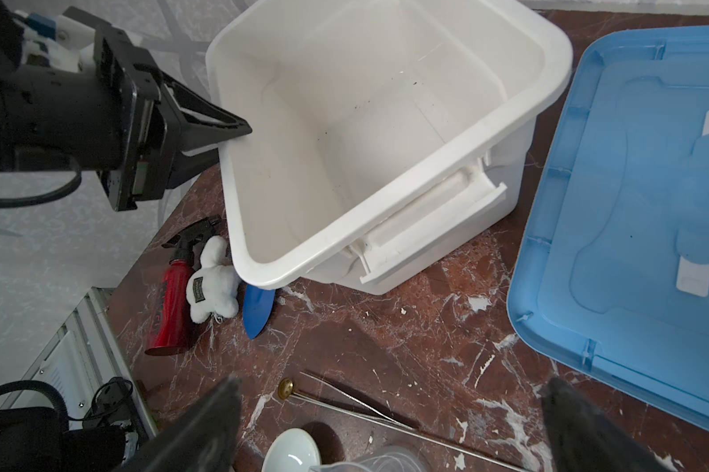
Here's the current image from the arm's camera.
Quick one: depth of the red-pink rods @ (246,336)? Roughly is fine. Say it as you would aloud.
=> No red-pink rods in this image
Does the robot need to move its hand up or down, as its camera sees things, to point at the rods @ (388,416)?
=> Down
